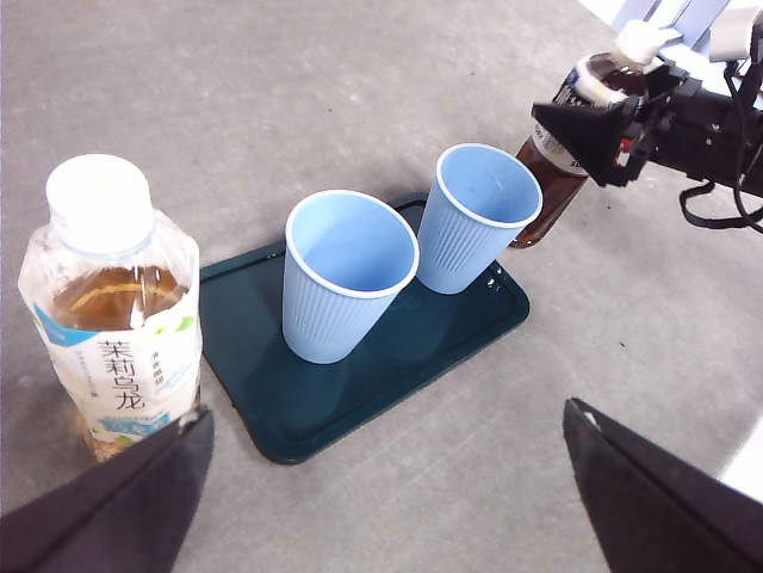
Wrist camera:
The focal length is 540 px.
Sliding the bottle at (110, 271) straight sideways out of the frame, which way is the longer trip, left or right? right
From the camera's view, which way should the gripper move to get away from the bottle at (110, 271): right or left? right
